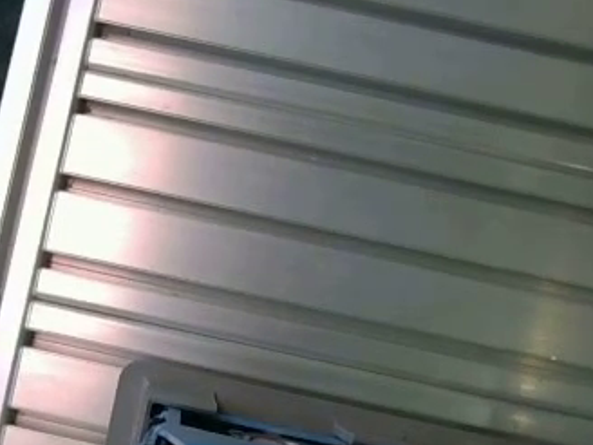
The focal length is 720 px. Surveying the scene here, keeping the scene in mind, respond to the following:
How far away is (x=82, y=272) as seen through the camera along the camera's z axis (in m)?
0.345

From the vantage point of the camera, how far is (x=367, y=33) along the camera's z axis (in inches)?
15.00

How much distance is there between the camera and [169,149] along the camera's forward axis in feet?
1.178

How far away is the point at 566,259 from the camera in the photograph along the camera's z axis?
379mm

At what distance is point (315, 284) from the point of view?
0.359 meters

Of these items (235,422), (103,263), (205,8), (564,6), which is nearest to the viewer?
(235,422)

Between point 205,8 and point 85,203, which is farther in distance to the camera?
point 205,8

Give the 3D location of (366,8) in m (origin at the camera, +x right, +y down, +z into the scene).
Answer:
(0.033, -0.107, 0.383)

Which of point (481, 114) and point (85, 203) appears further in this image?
point (481, 114)

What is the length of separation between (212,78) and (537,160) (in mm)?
168

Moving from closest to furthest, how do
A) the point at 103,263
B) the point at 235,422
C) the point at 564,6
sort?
1. the point at 235,422
2. the point at 103,263
3. the point at 564,6

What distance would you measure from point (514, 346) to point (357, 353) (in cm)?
7.9

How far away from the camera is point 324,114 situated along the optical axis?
372 mm

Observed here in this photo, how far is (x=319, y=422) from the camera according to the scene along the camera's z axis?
34.5 cm

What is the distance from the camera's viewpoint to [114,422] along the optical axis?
0.330 meters

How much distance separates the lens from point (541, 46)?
15.50 inches

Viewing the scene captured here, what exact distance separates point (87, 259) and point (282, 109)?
0.404 ft

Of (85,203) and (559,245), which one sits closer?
(85,203)

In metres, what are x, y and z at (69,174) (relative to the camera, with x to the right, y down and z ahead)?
(-0.113, -0.025, 0.351)

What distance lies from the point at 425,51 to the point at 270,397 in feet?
0.622

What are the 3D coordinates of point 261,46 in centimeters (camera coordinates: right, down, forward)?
(-1.9, -8.8, 37.3)

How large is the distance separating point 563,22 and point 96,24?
0.235 meters

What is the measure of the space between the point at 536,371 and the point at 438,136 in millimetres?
127
